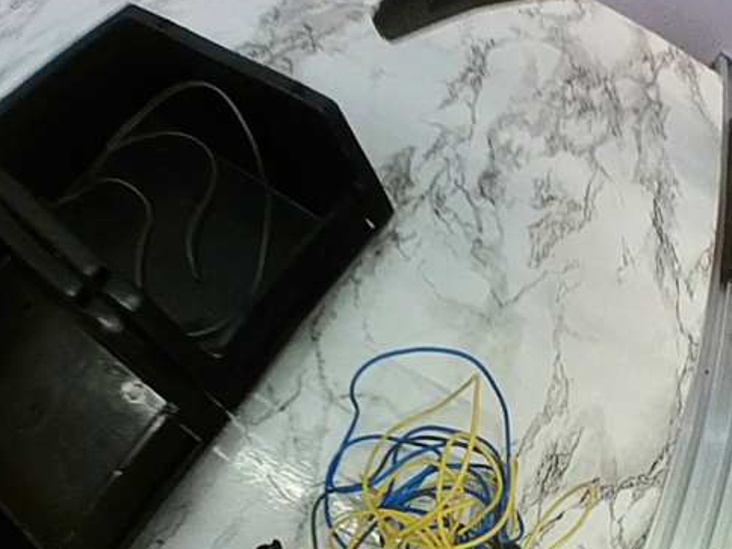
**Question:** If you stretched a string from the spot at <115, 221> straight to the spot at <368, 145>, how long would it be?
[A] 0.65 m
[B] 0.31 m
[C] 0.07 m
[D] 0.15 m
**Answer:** [D]

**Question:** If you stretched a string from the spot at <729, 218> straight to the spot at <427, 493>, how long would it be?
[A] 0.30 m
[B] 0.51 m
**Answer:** [A]

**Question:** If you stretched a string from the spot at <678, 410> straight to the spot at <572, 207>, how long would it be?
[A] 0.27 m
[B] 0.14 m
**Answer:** [B]

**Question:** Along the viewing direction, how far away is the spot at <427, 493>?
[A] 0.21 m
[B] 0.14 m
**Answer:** [A]

